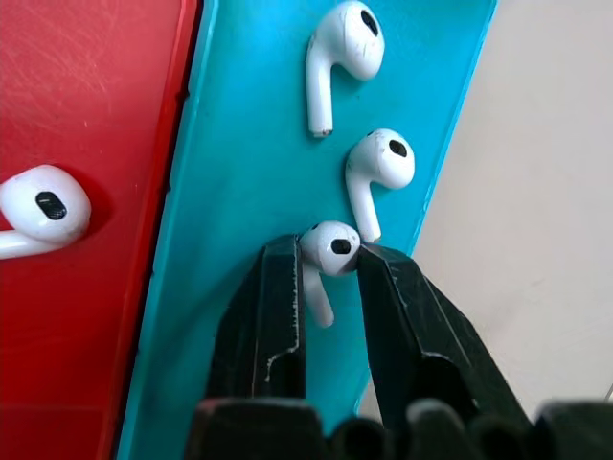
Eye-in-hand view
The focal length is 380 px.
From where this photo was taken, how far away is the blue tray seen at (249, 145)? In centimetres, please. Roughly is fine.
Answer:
10 centimeters
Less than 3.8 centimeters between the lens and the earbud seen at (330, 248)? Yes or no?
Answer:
no
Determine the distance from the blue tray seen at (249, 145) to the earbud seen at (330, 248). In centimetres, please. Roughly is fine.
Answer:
3 centimeters
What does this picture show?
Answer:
A black gripper is closing around a white earbud on a blue tray, with two more earbuds on that tray and another on a red tray to the left.
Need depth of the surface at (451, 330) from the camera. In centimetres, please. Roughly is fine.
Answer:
7 centimeters
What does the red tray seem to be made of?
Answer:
The red tray seems to be made of plastic.
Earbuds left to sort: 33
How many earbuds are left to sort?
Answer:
There are 33 earbuds left to sort.
